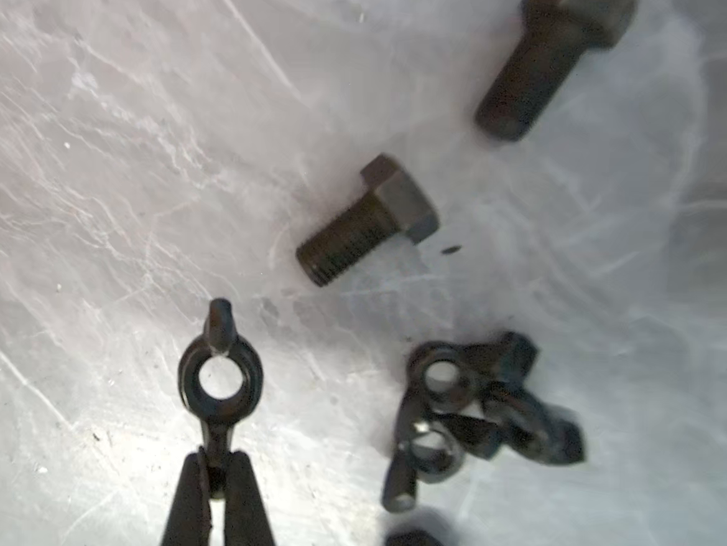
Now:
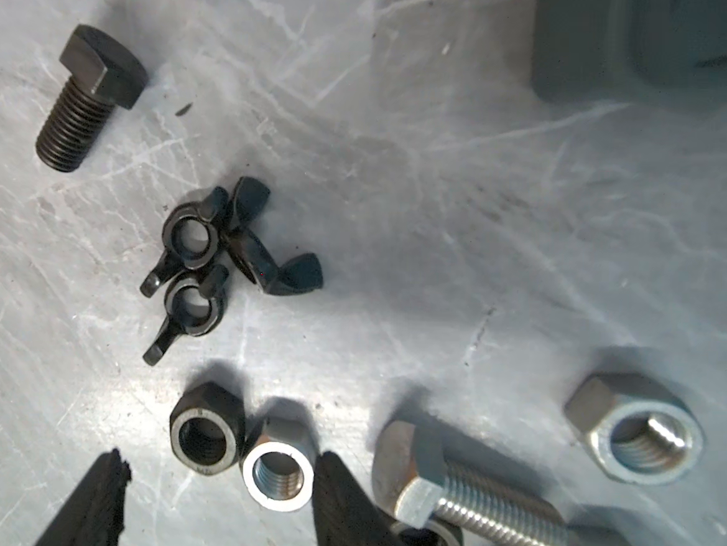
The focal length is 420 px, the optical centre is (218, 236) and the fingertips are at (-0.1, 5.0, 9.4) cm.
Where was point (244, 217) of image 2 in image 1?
[515, 375]
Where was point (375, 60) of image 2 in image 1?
[669, 250]
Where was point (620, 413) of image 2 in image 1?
out of view
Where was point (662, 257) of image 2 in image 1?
out of view
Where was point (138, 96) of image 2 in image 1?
[431, 235]
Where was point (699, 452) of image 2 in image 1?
out of view
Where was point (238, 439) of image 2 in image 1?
out of view
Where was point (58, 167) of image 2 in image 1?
[316, 279]
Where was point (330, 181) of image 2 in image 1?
[600, 353]
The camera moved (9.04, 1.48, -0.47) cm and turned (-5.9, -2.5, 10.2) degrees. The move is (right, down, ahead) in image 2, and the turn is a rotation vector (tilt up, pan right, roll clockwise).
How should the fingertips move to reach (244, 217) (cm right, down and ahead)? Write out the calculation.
Same point in image 1: (515, 375)
Lens distortion: small
Corrected for the turn = (515, 375) rotated by (5.9, 2.5, -10.2) degrees = (553, 276)
Disparity in x = 553 - 244 = 309 px
Pixels from centre = 553 - 218 = 335 px
Depth = (focal length * move right - pixels from centre * move ahead) / disparity = (420 * 9.04 - 335 * (-0.47)) / 309 = (3796.8 - (-157.45)) / 309 = 3954.25 / 309 = 12.8 cm
Right of the camera = (x - centre x) * depth / focal length = (244 - 218) * 12.8 / 420 = 0.8 cm
Down from the camera = (y - centre y) * depth / focal length = (217 - 236) * 12.8 / 420 = -0.6 cm
From the fingertips = (right, down, depth) - fingertips = (0.8, -0.6, 12.8) - (-0.1, 5.0, 9.4) = (0.9, -5.6, 3.4) cm
Is that point where the fingertips would close? no
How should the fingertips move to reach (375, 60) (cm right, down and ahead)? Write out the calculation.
Same point in image 1: (669, 250)
Lens distortion: small
Corrected for the turn = (669, 250) rotated by (5.9, 2.5, -10.2) degrees = (707, 120)
Disparity in x = 707 - 375 = 332 px
Pixels from centre = 707 - 218 = 489 px
Depth = (focal length * move right - pixels from centre * move ahead) / disparity = (420 * 9.04 - 489 * (-0.47)) / 332 = (3796.8 - (-229.83)) / 332 = 4026.63 / 332 = 12.1 cm
Right of the camera ≈ 4.5 cm
Down from the camera ≈ -4.7 cm
From the fingertips = (right, down, depth) - fingertips = (4.5, -4.7, 12.1) - (-0.1, 5.0, 9.4) = (4.6, -9.7, 2.7) cm
Is that point where the fingertips would close? no
